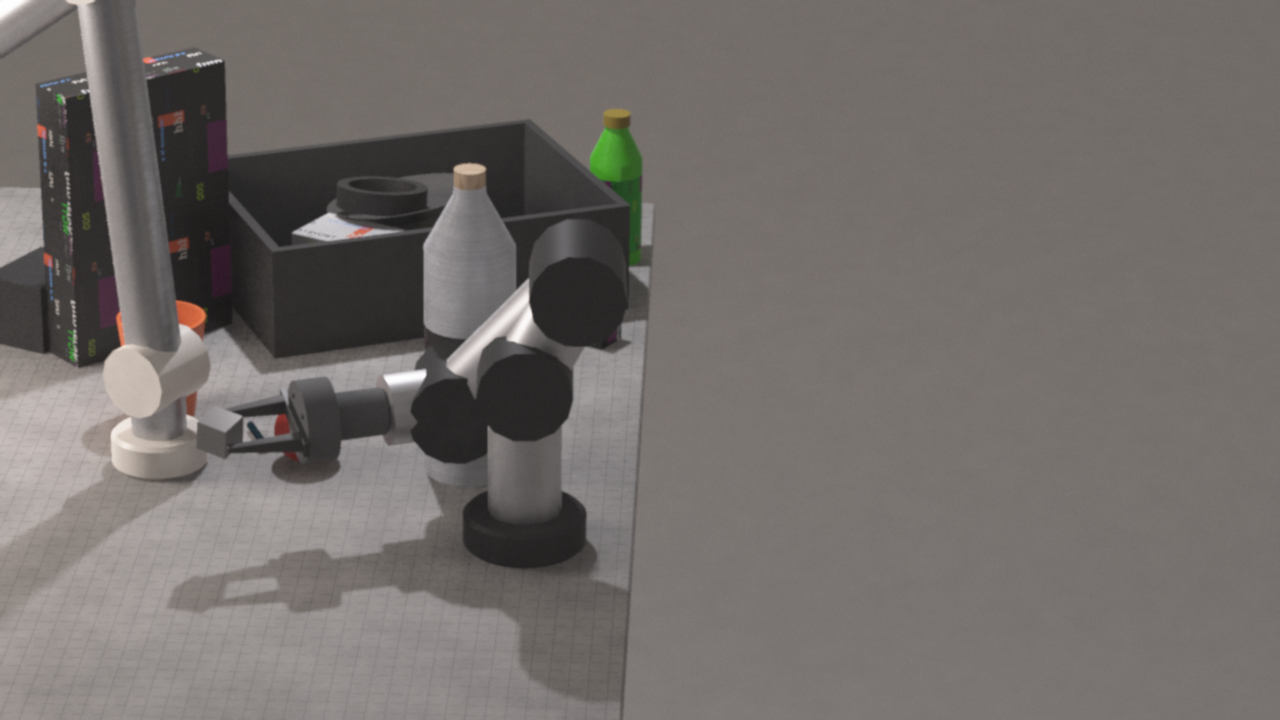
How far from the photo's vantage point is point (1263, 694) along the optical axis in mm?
5190

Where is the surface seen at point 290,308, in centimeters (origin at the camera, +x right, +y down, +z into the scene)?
(-36.4, -5.4, 383.2)

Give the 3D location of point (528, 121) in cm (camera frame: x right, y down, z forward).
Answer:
(-12.7, -27.2, 419.1)

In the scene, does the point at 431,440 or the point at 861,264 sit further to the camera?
the point at 861,264

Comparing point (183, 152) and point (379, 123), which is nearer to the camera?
point (183, 152)

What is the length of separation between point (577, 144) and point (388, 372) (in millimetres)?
3492

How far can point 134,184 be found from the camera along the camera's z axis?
3475 millimetres

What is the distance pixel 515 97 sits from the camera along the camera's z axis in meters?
7.538

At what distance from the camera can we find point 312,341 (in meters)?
3.856

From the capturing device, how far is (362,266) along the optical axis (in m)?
3.847

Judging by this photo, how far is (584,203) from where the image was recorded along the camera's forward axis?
13.263 ft

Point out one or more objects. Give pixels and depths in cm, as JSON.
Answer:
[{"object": "box", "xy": [185, 197], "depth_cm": 383.8}]

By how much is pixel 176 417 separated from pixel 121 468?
74 millimetres

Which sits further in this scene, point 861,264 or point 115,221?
point 861,264

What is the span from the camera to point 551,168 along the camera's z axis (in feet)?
13.533

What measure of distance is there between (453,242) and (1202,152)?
4.045 metres

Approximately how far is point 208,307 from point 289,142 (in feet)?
11.116

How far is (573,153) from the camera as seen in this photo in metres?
7.230
